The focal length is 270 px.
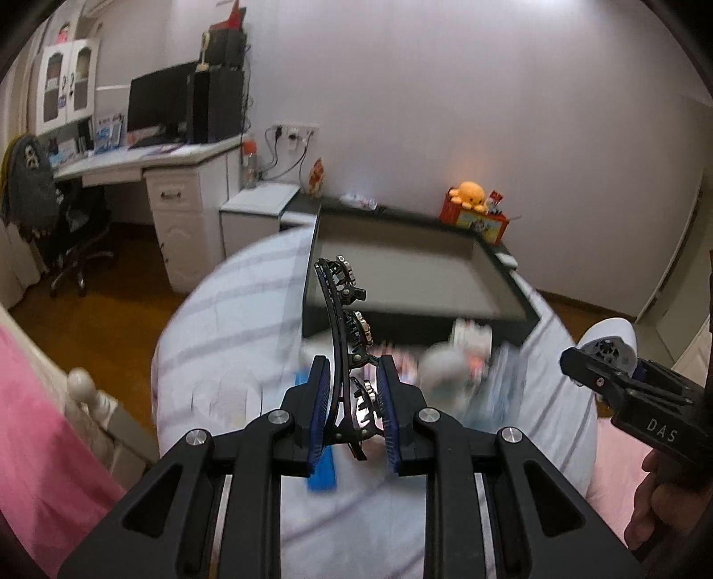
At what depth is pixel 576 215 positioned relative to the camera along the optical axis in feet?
4.327

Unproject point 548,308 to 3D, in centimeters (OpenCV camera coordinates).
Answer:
(34.5, 2.6, 38.4)

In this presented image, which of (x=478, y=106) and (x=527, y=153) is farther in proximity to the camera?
(x=527, y=153)

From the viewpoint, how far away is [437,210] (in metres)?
1.455

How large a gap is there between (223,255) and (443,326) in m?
1.268

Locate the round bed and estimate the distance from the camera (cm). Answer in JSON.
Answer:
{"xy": [223, 321], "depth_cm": 27.0}

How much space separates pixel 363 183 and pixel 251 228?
0.642 meters

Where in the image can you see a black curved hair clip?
(346,330)

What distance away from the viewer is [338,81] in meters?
1.055

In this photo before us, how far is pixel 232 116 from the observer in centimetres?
103.9

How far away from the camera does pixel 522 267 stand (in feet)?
5.303

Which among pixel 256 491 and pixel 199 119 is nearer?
pixel 256 491

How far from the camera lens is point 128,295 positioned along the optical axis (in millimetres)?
1152

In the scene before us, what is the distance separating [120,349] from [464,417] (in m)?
1.353

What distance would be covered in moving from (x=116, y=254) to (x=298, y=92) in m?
1.594

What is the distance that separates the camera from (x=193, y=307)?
0.915ft

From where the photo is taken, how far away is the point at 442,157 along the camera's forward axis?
4.155ft

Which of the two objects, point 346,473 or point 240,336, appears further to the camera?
point 240,336

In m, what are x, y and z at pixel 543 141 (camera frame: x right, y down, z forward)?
(1.109, -0.866, 1.089)
